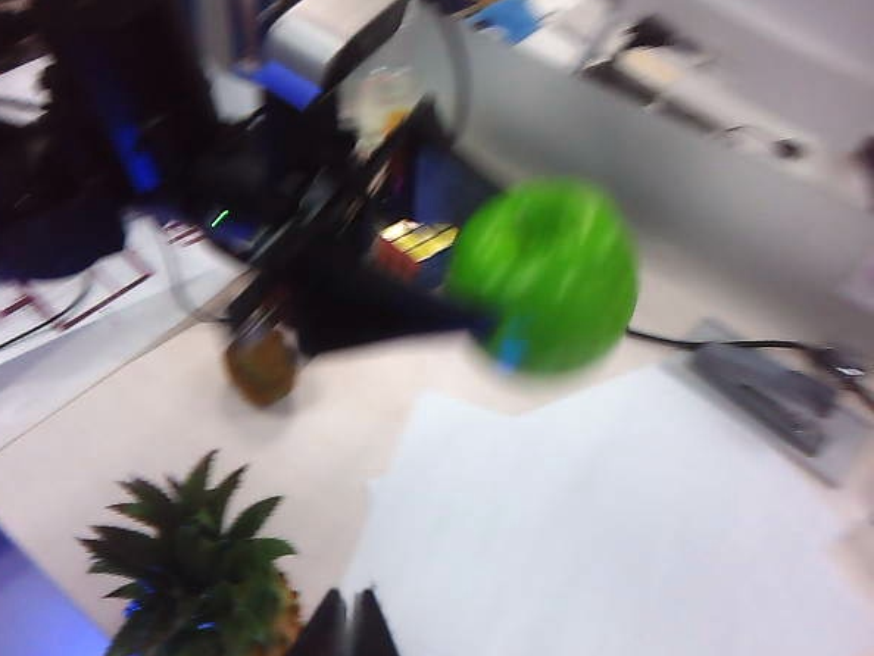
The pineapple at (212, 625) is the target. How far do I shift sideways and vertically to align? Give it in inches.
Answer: left: 3.6 and down: 8.4
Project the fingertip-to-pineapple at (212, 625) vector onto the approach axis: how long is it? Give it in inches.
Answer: 5.7
